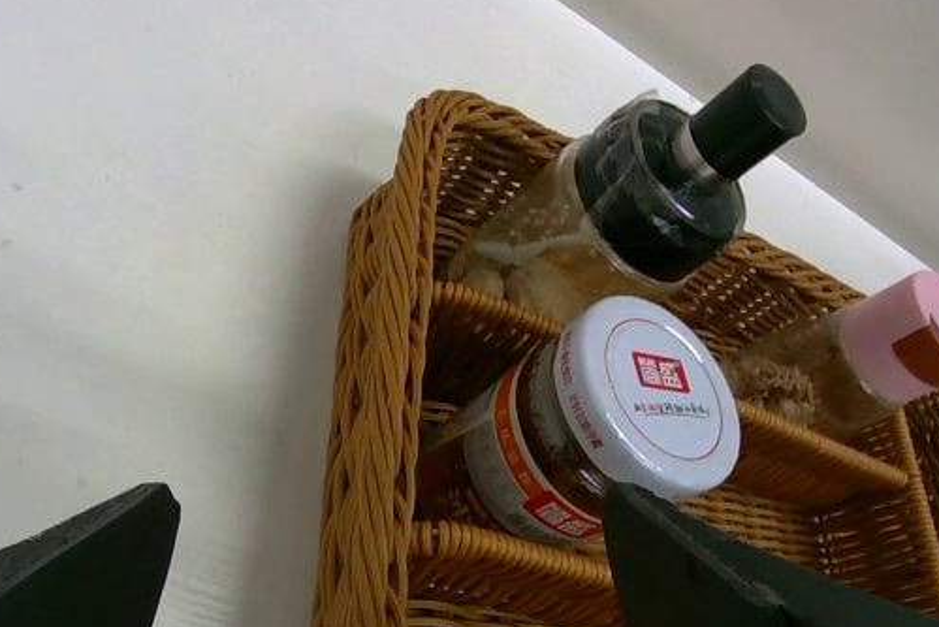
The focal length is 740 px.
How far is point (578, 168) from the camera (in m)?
0.240
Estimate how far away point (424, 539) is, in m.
0.198
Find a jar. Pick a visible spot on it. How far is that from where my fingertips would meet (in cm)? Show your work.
Where the fingertips would meet: at (386, 501), depth ≈ 14.9 cm
Jar: at (857, 362), depth ≈ 30.2 cm
Forward = object depth - fingertip depth = 30.2 - 14.9 = 15.3 cm
Right of the fingertips ≈ 19.0 cm
Down from the fingertips ≈ -4.0 cm
Total distance = √(forward² + right² + down²) = √(15.3² + 19.0² + (-4.0)²) = 24.7 cm
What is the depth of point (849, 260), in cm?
53.9
